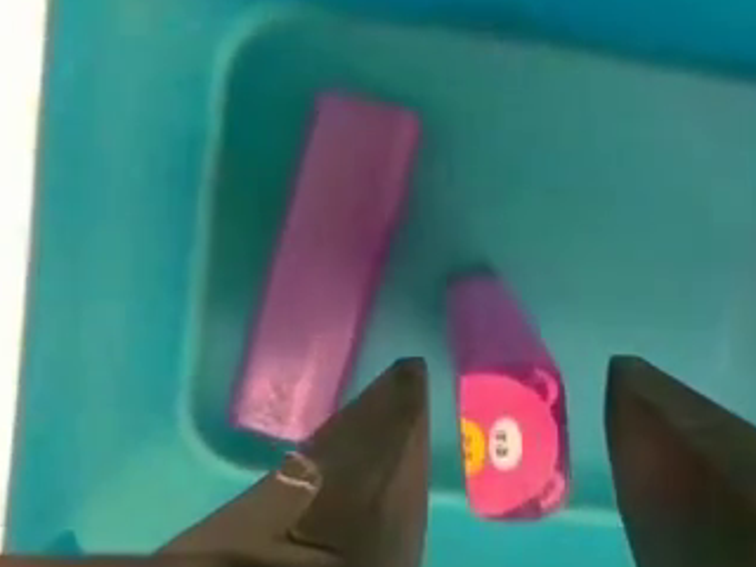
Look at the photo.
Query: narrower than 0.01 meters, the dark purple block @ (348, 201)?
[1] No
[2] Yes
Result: [1]
